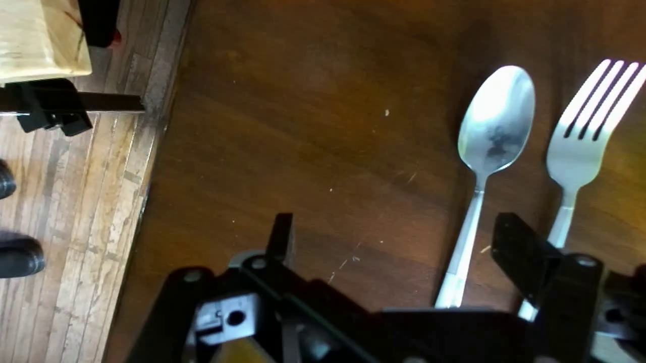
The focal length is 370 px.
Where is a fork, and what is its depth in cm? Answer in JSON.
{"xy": [581, 156], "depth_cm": 19.4}
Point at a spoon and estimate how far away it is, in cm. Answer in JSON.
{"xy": [496, 119], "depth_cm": 19.2}
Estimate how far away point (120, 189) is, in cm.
112.2
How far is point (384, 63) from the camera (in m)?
0.20
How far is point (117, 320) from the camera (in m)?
0.26
